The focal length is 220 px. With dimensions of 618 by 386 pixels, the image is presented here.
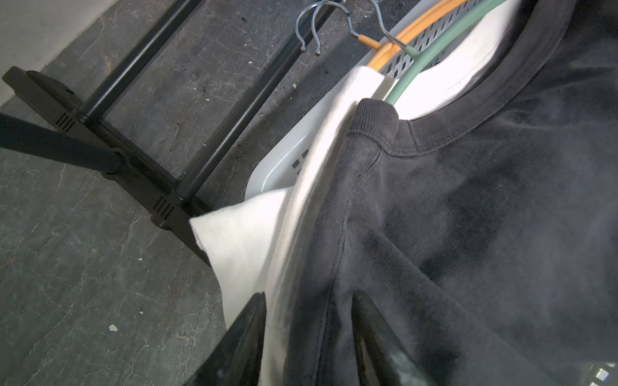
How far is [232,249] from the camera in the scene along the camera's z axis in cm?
12.8

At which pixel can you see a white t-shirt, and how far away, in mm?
[247,234], 129 mm

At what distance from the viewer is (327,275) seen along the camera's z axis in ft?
0.336

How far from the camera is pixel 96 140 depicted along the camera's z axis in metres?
0.238

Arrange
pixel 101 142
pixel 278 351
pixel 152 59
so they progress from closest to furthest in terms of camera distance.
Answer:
pixel 278 351 < pixel 101 142 < pixel 152 59

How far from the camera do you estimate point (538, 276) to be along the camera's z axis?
101mm

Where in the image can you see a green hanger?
(420,62)

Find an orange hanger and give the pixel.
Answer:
[394, 47]

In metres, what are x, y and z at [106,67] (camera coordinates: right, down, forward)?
(-0.282, -0.152, 0.299)

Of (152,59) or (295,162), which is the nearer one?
(295,162)

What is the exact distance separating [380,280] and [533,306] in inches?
2.65

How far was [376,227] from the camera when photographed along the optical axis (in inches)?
4.82

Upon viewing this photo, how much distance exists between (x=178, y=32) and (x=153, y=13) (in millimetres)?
54

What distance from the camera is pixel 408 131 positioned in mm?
146

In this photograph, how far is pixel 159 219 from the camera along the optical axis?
21.6cm

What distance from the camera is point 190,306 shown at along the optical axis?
236 millimetres

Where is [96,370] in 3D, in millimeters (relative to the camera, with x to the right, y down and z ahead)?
(-227, 187, 231)

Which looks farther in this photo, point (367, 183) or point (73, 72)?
point (73, 72)

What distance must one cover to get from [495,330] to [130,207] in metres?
0.342

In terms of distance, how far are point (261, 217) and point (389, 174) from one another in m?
0.083
